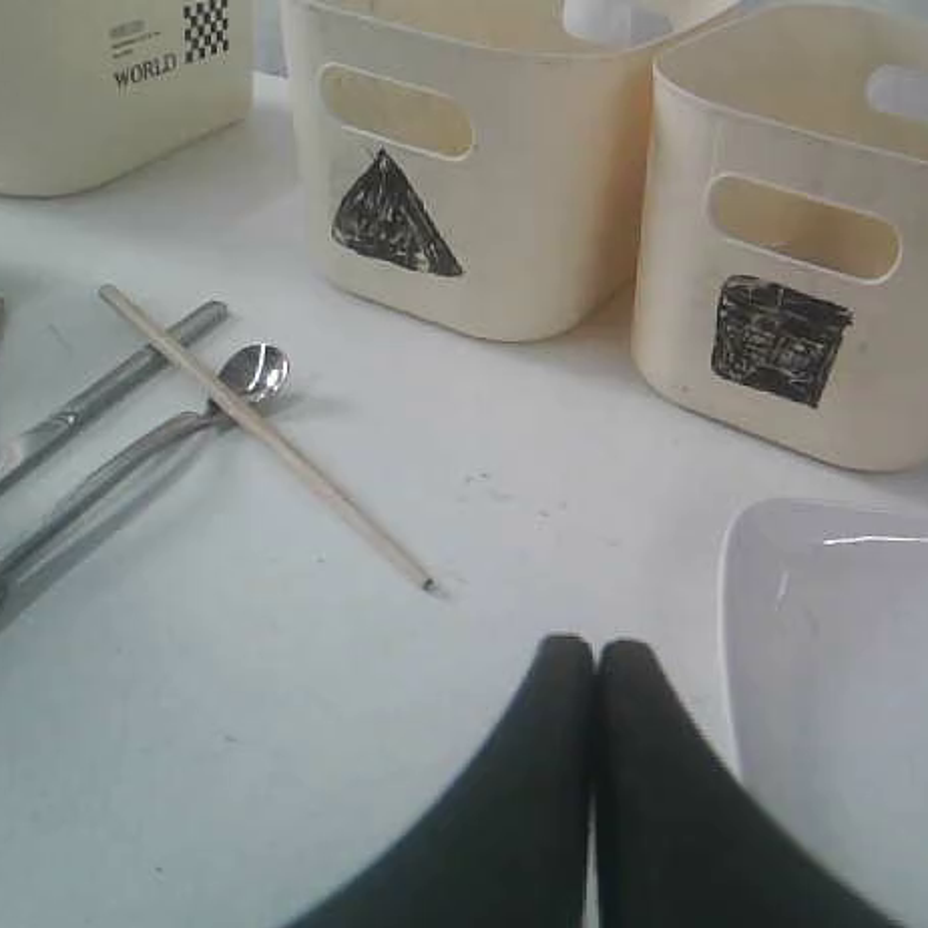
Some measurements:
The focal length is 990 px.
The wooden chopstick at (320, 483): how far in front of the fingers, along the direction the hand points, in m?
Something like 0.260 m.

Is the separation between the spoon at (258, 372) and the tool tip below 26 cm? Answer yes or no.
no

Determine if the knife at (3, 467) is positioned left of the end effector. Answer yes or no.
yes

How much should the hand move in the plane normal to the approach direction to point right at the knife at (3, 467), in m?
You'd move 0.223 m left and 0.071 m down.

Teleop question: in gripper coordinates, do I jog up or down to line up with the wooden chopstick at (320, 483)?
The gripper should go down.

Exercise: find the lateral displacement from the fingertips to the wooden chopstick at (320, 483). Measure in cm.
Something like 10.5 cm left.

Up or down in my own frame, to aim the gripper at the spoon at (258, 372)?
Go down.

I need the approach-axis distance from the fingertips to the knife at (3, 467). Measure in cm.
The knife at (3, 467): 25.6 cm.

